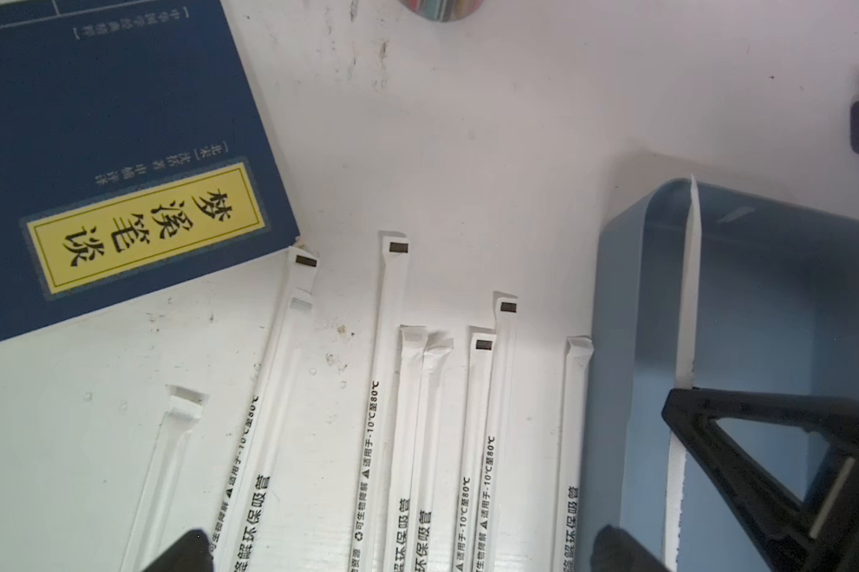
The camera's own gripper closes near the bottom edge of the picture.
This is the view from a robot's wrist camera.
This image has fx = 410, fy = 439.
Q: In the wrist camera image, what side-to-side and up-down translation aligns the tool tip with the dark navy book at (26, 167)?
A: 16.4 centimeters to the left and 6.4 centimeters up in the tool frame.
Q: How far into the scene is the dark navy book at (26, 167), counting from the camera?
A: The depth is 17.2 centimeters.
